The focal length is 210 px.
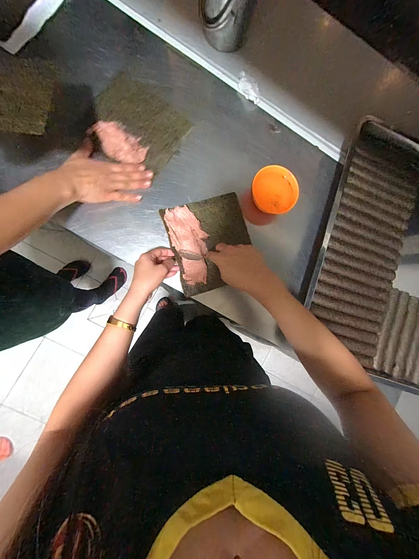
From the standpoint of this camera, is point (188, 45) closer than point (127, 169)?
No

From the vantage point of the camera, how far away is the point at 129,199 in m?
0.46

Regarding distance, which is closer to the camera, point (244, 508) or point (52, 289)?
point (244, 508)

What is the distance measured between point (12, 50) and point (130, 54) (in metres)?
0.23

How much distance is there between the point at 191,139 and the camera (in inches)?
19.54

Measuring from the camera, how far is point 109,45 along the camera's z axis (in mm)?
485

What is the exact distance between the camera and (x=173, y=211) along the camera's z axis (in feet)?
1.55

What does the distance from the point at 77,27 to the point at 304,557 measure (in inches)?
33.54

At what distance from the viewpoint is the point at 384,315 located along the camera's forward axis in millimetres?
519

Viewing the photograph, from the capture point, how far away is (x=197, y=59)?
0.51 m

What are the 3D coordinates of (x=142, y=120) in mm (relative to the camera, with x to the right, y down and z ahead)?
(-149, -355, 477)

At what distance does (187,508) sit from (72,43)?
78.2cm

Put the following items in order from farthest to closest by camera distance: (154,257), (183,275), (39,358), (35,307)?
(39,358) > (35,307) > (183,275) > (154,257)

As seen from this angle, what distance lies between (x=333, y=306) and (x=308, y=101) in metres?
0.55

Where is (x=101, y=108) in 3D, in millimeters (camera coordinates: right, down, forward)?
(-232, -366, 460)

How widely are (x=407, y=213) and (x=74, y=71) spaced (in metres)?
0.83

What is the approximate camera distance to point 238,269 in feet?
1.21

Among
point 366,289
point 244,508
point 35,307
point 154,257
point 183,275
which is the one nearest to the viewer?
point 244,508

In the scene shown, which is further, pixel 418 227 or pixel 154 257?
pixel 418 227

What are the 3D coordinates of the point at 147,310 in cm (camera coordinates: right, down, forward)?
(-36.5, 18.2, 126.6)

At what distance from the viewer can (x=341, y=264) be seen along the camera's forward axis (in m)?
0.51

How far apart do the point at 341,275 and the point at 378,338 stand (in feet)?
0.58

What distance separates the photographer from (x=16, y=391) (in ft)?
3.76
